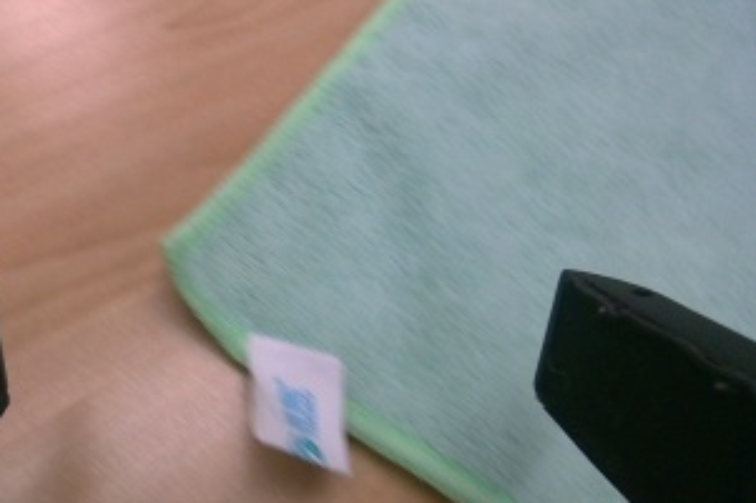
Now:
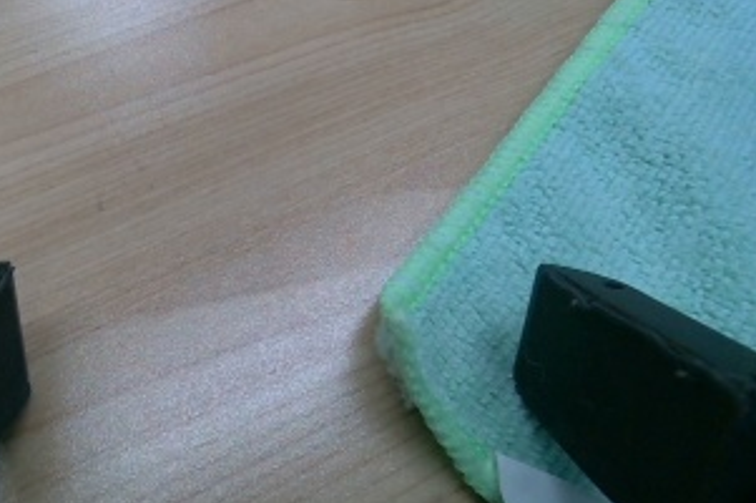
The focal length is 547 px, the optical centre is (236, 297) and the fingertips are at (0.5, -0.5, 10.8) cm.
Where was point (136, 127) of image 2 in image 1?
[2, 136]
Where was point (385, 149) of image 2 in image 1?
[191, 138]
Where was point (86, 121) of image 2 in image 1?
out of view
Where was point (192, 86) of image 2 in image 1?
[45, 103]
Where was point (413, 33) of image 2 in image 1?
[219, 52]
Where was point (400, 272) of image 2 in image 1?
[188, 219]
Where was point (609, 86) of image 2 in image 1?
[354, 79]
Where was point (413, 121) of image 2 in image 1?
[214, 117]
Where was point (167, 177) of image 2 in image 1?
[24, 171]
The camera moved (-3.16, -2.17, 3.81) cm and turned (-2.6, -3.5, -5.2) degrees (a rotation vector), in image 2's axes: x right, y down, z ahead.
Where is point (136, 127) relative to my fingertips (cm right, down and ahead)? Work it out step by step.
Match in image 1: (2, 136)
Lens distortion: small
Corrected for the turn = (2, 136) rotated by (2.6, 3.5, 5.2) degrees = (54, 94)
Parallax in x = 54 − 136 = -82 px
Pixels from centre = 54 − 236 = -182 px
Depth = (focal length × move right − pixels from centre × move ahead) ÷ parallax = (547 × (-3.16) − (-182) × 3.81) ÷ (-82) = (-1728.52 − (-693.42)) ÷ (-82) = -1035.1 ÷ (-82) = 12.6 cm
Right of the camera = (x − centre x) × depth ÷ focal length = (136 − 236) × 12.6 ÷ 547 = -2.3 cm
Down from the camera = (y − centre y) × depth ÷ focal length = (127 − 297) × 12.6 ÷ 547 = -3.9 cm
From the fingertips = (right, down, depth) − fingertips = (-2.3, -3.9, 12.6) − (0.5, -0.5, 10.8) = (-2.8, -3.4, 1.8) cm
Would the fingertips close on that exact spot? no
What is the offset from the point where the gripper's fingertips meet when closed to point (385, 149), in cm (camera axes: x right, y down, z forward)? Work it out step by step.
Match in image 1: (191, 138)
Lens distortion: small
Corrected for the turn = (191, 138) rotated by (2.6, 3.5, 5.2) degrees = (240, 109)
Parallax in x = 240 − 385 = -145 px
Pixels from centre = 240 − 236 = 4 px
Depth = (focal length × move right − pixels from centre × move ahead) ÷ parallax = (547 × (-3.16) − 4 × 3.81) ÷ (-145) = (-1728.52 − 15.24) ÷ (-145) = -1743.76 ÷ (-145) = 12.0 cm
Right of the camera = (x − centre x) × depth ÷ focal length = (385 − 236) × 12.0 ÷ 547 = 3.3 cm
Down from the camera = (y − centre y) × depth ÷ focal length = (149 − 297) × 12.0 ÷ 547 = -3.2 cm
From the fingertips = (right, down, depth) − fingertips = (3.3, -3.2, 12.0) − (0.5, -0.5, 10.8) = (2.8, -2.7, 1.2) cm
Would the fingertips close on that exact spot? no
